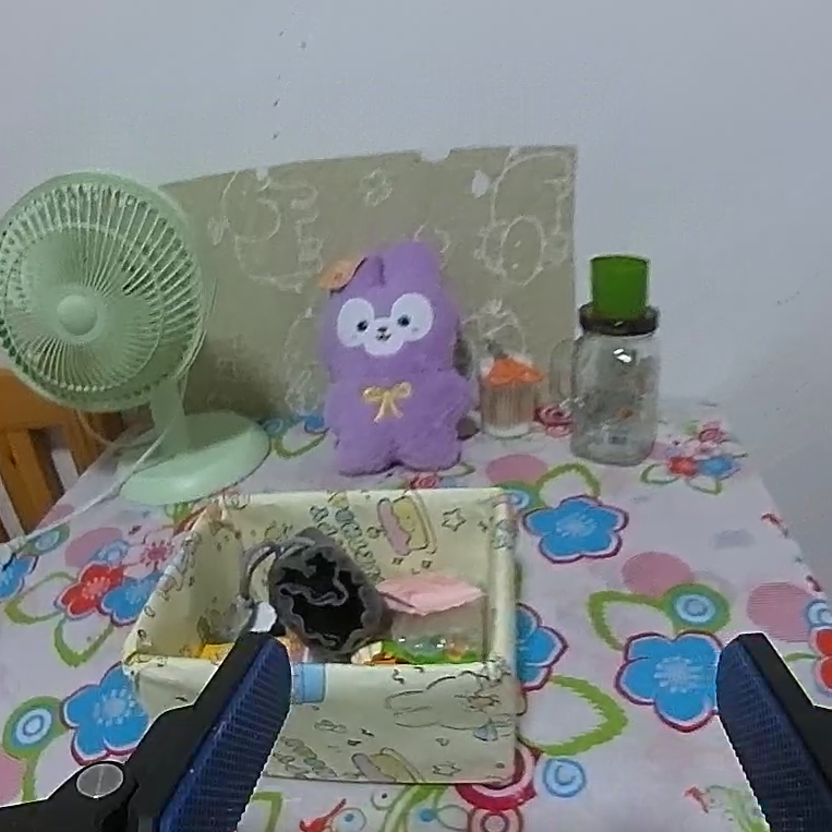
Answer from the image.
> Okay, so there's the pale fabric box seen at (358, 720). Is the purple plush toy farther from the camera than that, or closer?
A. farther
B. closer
A
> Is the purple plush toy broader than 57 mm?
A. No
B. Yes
B
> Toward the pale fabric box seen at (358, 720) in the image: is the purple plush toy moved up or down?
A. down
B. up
A
